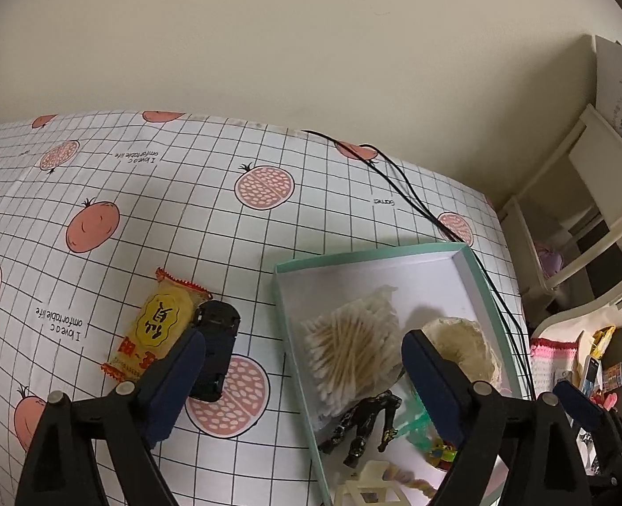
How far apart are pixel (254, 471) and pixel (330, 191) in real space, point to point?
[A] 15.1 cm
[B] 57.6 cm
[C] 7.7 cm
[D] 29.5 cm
D
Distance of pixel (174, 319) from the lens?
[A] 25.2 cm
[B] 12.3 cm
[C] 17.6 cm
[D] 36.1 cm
C
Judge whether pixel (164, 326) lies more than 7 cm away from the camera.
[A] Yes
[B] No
A
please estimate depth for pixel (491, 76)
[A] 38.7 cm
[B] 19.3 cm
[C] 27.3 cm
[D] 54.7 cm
C
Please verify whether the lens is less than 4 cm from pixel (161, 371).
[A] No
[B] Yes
A
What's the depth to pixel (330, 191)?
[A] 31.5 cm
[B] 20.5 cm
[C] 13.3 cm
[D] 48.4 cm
A
